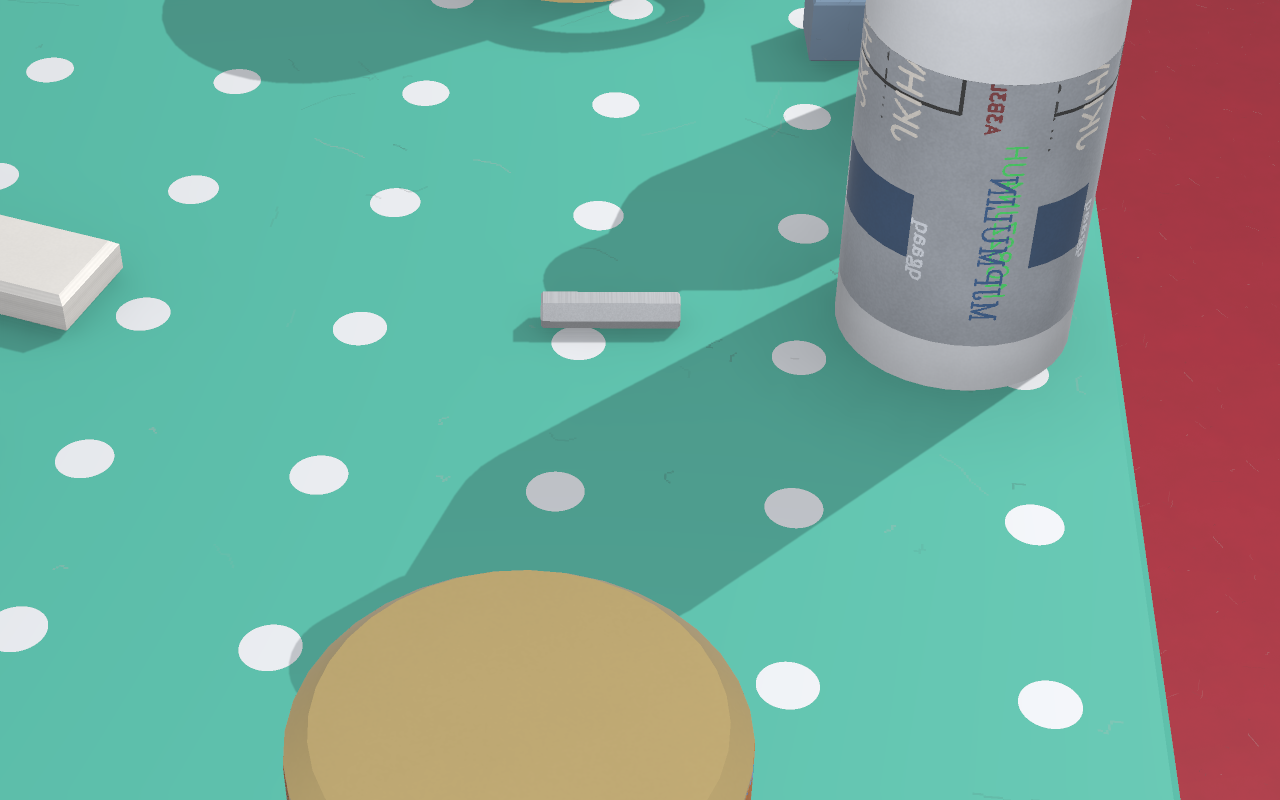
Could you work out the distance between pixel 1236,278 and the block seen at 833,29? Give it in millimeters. 1552 millimetres
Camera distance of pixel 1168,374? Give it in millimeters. 2044 millimetres
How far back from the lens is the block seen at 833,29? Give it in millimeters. 698 millimetres
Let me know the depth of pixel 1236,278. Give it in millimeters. 2160 millimetres
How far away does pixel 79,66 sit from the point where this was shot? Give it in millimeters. 693 millimetres
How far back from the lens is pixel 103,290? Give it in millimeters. 606 millimetres
